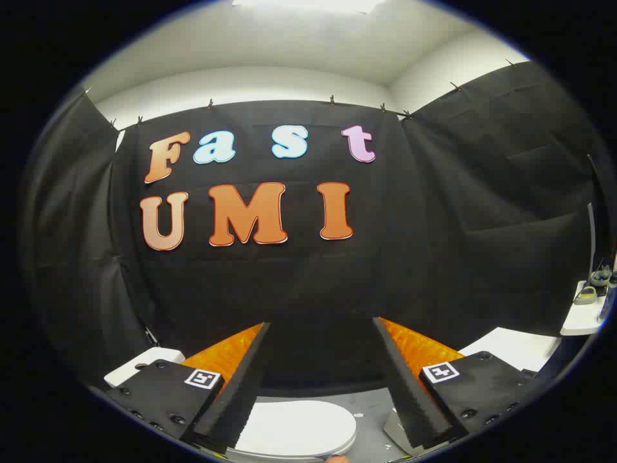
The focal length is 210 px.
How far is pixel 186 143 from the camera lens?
1.060 meters

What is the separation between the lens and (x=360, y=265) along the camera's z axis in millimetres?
1067

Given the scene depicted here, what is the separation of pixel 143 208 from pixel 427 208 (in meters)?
1.731

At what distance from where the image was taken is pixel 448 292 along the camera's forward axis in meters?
0.974

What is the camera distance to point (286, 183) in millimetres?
1084

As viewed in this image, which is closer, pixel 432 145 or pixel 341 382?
pixel 341 382

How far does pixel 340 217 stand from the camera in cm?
110.4

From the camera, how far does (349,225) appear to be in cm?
110.4

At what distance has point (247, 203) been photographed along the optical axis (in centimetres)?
102.6

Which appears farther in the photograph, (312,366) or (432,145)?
(432,145)

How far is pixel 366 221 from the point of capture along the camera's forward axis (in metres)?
1.124

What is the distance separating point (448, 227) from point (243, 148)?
130.0cm

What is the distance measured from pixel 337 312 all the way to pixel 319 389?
0.679 meters

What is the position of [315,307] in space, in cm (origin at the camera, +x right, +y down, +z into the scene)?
(3.4, 44.2, 100.3)

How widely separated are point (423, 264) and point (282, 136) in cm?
121.2

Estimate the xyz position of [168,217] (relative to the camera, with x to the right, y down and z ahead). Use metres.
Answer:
(-0.766, -0.095, 0.962)
